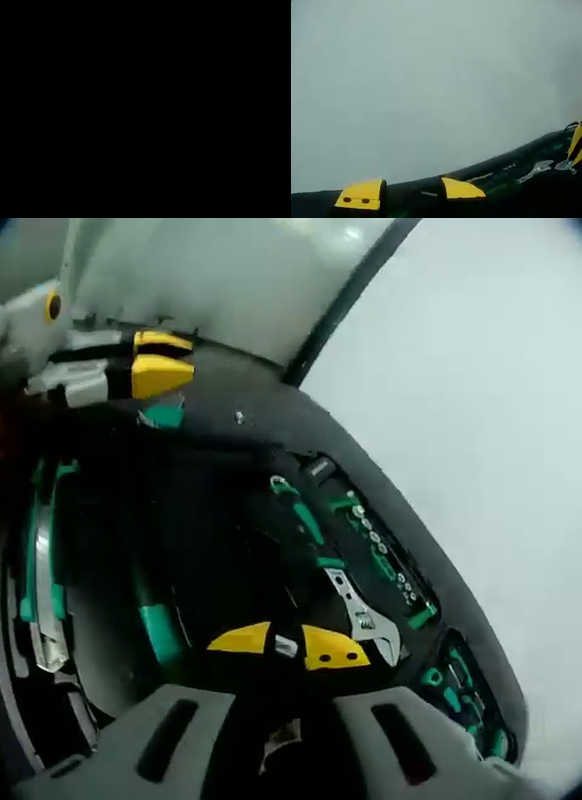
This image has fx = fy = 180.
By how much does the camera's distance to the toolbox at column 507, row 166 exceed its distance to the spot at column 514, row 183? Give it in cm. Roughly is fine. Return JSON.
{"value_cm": 12}

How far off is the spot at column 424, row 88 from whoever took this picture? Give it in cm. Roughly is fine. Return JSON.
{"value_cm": 69}

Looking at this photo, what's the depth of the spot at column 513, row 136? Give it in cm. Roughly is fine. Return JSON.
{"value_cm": 73}

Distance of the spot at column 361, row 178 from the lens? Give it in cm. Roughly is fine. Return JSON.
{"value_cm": 57}

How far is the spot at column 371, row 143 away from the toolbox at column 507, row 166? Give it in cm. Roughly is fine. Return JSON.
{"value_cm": 45}

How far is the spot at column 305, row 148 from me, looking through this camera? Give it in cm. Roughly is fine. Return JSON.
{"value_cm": 53}

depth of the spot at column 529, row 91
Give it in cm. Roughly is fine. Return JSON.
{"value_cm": 80}

